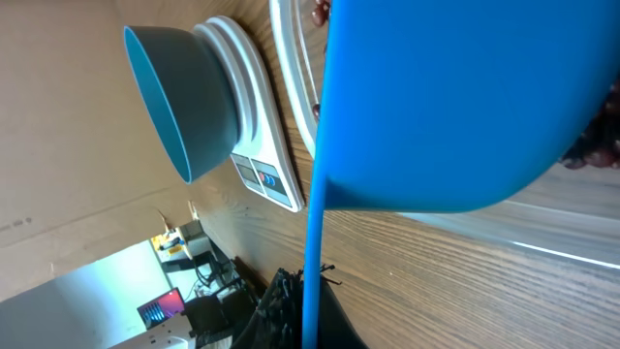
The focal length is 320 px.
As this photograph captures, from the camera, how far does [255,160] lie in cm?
38.0

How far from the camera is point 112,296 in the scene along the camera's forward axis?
3570mm

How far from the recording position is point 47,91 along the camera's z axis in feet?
2.900

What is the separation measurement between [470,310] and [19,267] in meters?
1.181

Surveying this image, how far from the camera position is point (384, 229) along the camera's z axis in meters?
0.257

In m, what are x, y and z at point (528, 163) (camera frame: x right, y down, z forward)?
(0.057, -0.002, 0.080)

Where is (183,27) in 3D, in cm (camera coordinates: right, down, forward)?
(-19.5, -22.9, 49.2)

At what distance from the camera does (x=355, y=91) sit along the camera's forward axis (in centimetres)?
7.4

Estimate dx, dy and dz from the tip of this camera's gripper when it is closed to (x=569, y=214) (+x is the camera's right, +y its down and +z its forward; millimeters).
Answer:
(118, -16, 45)

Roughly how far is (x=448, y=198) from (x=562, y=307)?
0.134m

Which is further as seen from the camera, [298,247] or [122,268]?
[122,268]

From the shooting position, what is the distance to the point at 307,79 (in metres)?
0.152

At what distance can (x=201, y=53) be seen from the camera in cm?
28.9

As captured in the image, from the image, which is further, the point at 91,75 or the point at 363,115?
the point at 91,75

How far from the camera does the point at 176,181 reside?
3.673ft

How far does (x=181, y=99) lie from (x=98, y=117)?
88.5 centimetres

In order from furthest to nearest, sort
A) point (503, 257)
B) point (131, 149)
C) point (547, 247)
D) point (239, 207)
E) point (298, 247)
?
point (131, 149) → point (239, 207) → point (298, 247) → point (503, 257) → point (547, 247)

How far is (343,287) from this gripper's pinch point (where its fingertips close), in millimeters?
284

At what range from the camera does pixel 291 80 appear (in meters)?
0.151

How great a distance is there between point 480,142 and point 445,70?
2.0 centimetres

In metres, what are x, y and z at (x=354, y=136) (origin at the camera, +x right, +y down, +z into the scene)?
(0.011, -0.009, 0.076)

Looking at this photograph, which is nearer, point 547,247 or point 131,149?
point 547,247

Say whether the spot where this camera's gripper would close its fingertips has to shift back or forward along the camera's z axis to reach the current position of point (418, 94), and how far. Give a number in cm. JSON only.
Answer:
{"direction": "back", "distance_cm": 2.0}

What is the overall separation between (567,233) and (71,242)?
119.6 cm

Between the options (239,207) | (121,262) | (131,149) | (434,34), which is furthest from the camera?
(121,262)

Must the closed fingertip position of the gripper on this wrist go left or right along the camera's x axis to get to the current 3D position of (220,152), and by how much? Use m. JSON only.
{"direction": "left", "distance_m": 0.087}

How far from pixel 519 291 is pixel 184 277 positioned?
418.1cm
